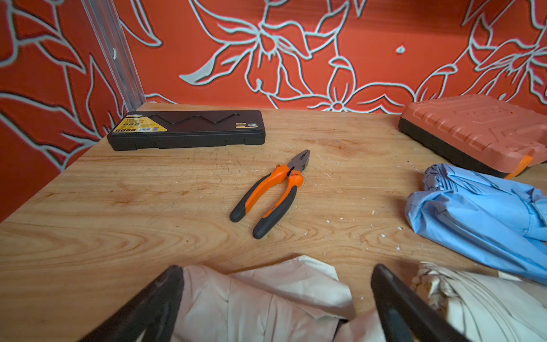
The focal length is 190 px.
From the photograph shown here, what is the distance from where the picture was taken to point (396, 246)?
0.211 meters

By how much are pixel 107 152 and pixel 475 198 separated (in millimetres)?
514

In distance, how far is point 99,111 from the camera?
37.0cm

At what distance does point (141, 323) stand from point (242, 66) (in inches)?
17.94

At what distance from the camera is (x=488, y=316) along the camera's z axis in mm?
124

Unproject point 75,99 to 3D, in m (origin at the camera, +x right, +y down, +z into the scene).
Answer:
(-0.343, -0.105, 0.326)

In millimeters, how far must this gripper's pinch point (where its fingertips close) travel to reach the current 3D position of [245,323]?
45

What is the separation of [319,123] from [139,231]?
360 mm

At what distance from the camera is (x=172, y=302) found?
88mm

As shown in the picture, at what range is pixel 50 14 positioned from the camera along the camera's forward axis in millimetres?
284

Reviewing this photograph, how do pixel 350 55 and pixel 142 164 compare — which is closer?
pixel 142 164

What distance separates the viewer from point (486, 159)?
291 mm

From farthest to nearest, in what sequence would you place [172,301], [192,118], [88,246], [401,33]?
[401,33], [192,118], [88,246], [172,301]

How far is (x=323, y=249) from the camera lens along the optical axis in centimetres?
20.4

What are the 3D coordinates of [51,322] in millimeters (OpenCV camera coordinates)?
(-173, 113, 147)

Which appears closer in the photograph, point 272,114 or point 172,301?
point 172,301

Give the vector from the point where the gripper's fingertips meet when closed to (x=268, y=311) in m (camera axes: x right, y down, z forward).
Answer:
(-0.005, 0.035, 0.025)

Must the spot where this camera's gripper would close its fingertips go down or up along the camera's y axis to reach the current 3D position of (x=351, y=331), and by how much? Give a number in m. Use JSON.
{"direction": "down", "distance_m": 0.044}

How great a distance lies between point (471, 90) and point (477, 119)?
235mm

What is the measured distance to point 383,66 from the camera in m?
0.459

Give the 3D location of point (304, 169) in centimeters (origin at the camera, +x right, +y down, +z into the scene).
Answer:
(4.3, 0.6, 30.3)

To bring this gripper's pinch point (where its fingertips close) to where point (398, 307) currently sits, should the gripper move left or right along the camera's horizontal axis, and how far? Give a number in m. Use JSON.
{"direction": "right", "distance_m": 0.047}

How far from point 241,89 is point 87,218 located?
1.192 feet

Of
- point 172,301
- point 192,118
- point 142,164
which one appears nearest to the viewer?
point 172,301

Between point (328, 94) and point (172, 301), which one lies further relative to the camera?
point (328, 94)

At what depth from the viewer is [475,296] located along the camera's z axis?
0.132 metres
